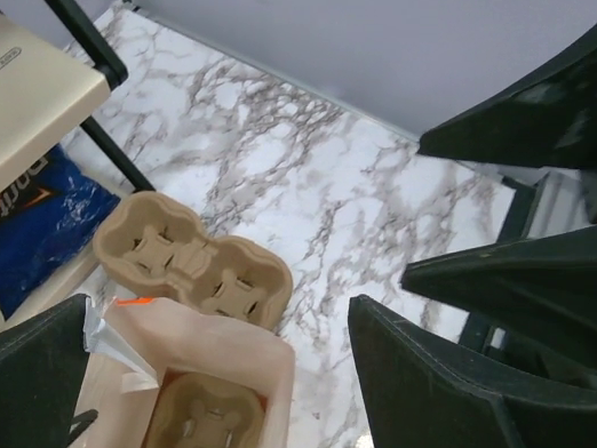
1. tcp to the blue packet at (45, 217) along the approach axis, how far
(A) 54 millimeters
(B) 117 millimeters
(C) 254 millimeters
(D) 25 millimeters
C
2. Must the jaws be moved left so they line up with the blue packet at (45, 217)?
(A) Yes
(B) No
A
